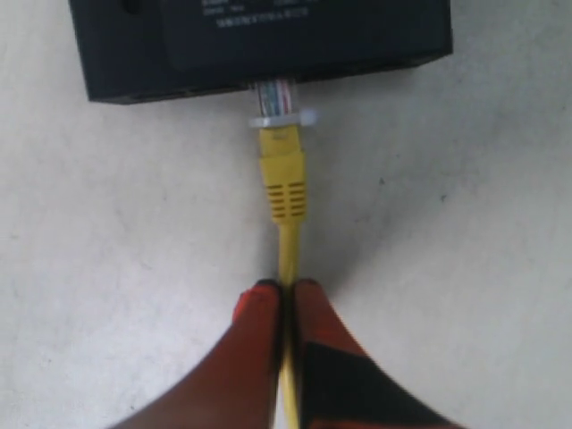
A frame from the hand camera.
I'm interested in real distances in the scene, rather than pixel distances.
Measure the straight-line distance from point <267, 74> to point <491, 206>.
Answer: The straight-line distance between point <267, 74> and point <491, 206> is 77 millimeters.
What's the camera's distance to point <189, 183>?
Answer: Relative to the camera, point <189, 183> sits at a depth of 121 millimeters.
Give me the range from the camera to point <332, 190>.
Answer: Point <332, 190> sits 123 millimeters from the camera.
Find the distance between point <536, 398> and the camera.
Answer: In this image, the depth of point <536, 398> is roughly 136 millimeters.
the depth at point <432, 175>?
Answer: The z-distance from the camera to point <432, 175> is 124 millimeters.
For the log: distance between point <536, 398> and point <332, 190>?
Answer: The vector from point <536, 398> to point <332, 190> has a length of 91 millimeters.
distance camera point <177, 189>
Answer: The estimated depth of point <177, 189> from the camera is 121 millimeters.
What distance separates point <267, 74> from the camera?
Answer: The distance between the lens and point <267, 74> is 91 millimeters.
